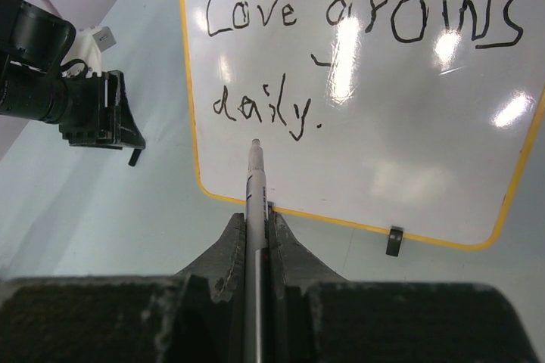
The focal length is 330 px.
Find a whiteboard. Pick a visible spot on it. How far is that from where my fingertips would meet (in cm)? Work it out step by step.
Where the fingertips would meet: pixel (259, 220), depth ≈ 14.9 cm
Whiteboard: pixel (386, 92), depth ≈ 30.8 cm
Ahead = object depth - fingertip depth = 30.8 - 14.9 = 15.9 cm
Right of the fingertips ≈ 12.0 cm
Down from the fingertips ≈ -10.3 cm
Straight-line distance = sqrt(ahead^2 + right^2 + down^2) = sqrt(15.9^2 + 12.0^2 + (-10.3)^2) = 22.4 cm
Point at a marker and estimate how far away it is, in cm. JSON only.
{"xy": [256, 251], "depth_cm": 11.2}
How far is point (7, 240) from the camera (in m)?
0.545
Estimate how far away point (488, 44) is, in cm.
26.4
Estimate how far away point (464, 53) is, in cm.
27.2
